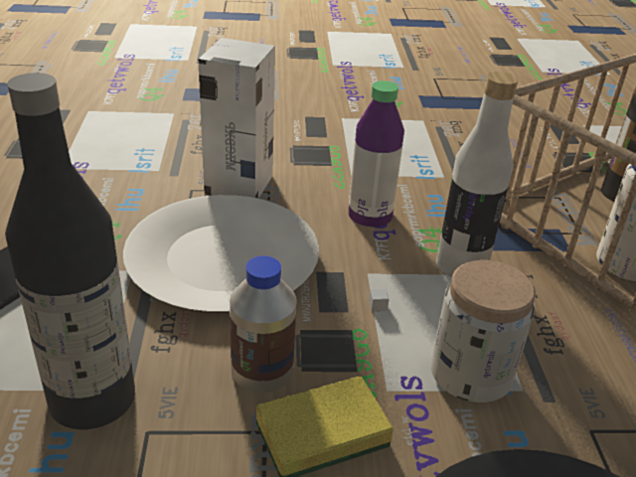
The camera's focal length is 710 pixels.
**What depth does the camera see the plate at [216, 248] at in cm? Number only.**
82.2

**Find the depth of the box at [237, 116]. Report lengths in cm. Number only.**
84.5

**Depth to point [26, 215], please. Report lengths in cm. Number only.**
49.7

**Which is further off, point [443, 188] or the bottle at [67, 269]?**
point [443, 188]

